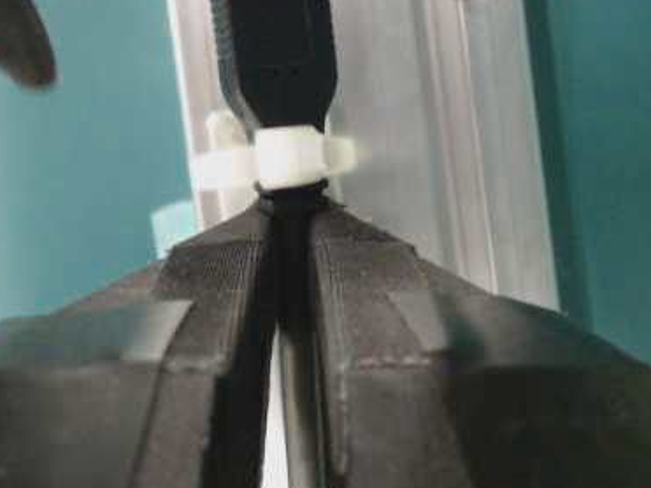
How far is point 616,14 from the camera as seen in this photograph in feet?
0.70

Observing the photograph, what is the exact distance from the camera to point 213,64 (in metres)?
0.19

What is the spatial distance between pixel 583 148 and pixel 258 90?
0.08 meters

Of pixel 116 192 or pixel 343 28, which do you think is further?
pixel 116 192

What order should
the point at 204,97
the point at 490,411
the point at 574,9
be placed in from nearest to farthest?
the point at 490,411 < the point at 204,97 < the point at 574,9

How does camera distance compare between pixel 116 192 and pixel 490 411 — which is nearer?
pixel 490 411

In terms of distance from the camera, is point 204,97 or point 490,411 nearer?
point 490,411

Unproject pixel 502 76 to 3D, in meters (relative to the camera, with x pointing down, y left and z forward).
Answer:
(-0.028, -0.029, 0.189)

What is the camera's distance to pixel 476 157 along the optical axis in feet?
0.63

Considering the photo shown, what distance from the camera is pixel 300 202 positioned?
157 mm

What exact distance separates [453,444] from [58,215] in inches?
6.14

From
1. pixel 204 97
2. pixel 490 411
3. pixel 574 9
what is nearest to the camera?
pixel 490 411

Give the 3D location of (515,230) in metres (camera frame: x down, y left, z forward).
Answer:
(-0.002, -0.032, 0.191)

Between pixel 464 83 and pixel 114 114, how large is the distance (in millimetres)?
68

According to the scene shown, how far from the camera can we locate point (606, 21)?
0.21 m

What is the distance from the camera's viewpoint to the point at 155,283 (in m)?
0.11

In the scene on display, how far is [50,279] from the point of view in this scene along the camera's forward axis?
0.22 metres

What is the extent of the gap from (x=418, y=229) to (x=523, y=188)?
0.02 meters

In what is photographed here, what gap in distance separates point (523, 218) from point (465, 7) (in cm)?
3.6

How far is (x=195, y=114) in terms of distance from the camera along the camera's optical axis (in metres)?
0.19

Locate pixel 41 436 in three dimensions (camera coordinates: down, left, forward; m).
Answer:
(0.012, 0.018, 0.072)

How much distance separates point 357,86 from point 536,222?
0.04 meters

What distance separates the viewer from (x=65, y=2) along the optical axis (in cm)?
21.3
